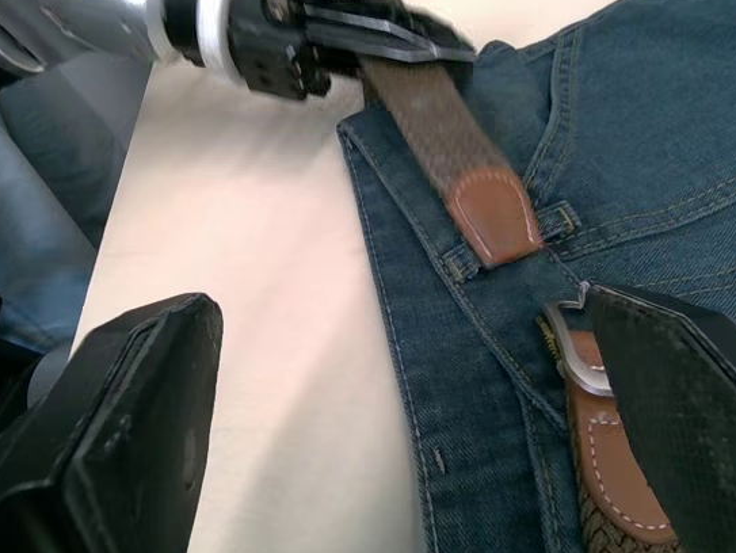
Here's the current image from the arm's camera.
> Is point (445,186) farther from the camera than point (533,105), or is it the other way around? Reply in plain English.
Given point (445,186) and point (533,105), the farther one from the lens is point (533,105).
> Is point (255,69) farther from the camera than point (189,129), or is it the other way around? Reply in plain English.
Given point (255,69) and point (189,129), the farther one from the lens is point (189,129).
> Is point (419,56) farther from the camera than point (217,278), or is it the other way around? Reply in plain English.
Given point (419,56) and point (217,278), the farther one from the lens is point (217,278).
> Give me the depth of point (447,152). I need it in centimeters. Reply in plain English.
The camera is separated from point (447,152) by 21.0 cm.
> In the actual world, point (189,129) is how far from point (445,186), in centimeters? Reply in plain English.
distance from point (189,129) to point (445,186) is roughly 19.1 cm
